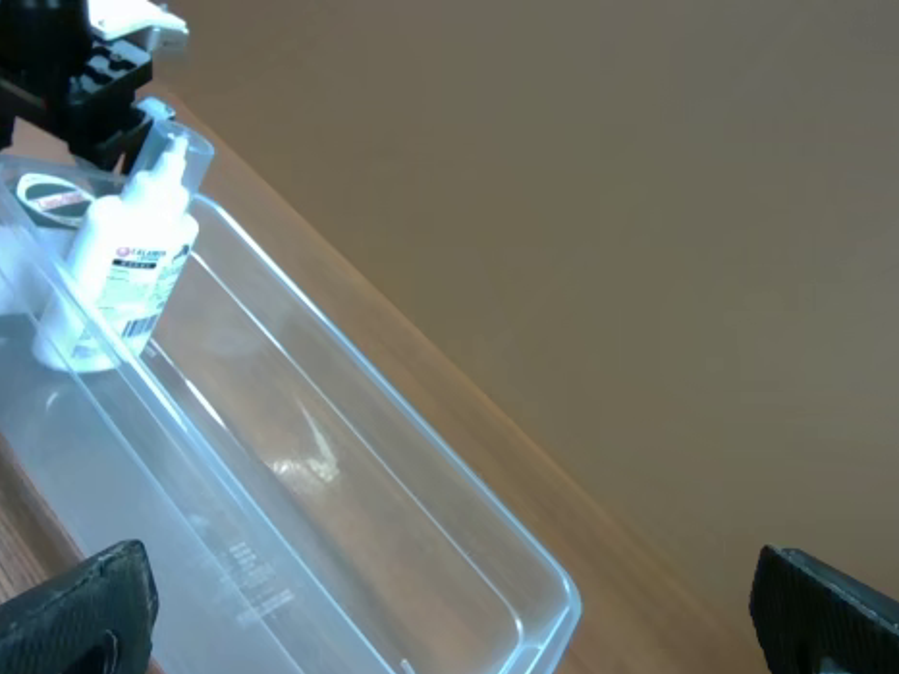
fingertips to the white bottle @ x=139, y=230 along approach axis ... 22.6 centimeters
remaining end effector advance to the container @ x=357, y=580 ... 19.1 centimeters
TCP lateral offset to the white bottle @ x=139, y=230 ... 16.3 centimeters to the left
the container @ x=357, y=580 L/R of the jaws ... left
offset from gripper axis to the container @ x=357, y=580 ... 6.4 centimeters to the left, 19.3 centimeters down
